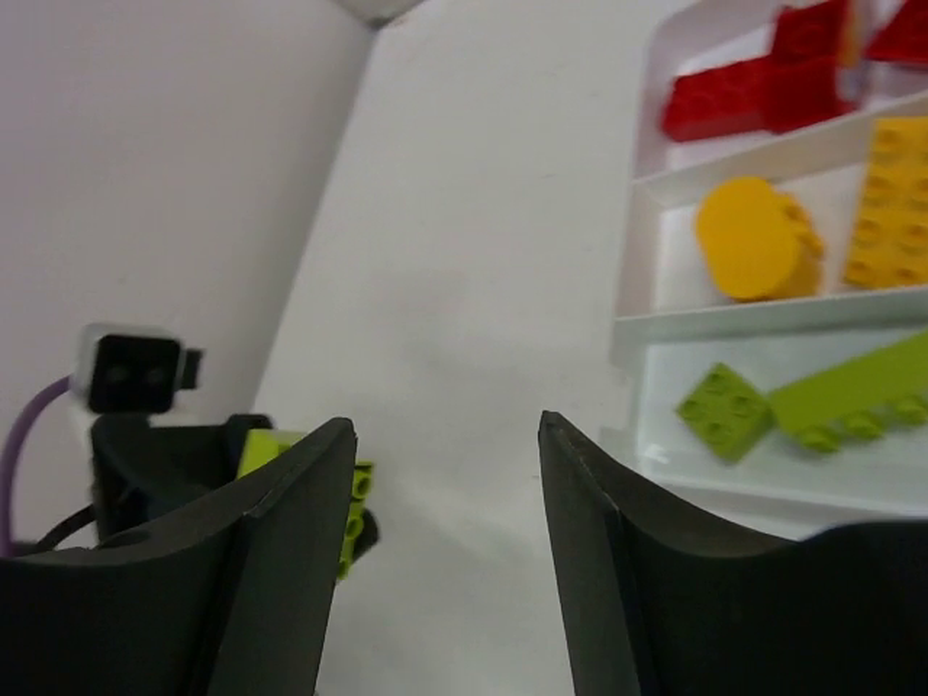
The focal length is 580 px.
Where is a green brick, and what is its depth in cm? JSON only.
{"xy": [727, 412], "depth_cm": 24.8}
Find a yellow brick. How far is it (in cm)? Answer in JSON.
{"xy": [888, 257], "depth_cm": 21.4}
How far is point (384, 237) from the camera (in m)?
0.572
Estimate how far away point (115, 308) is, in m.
0.654
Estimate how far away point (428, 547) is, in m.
0.396
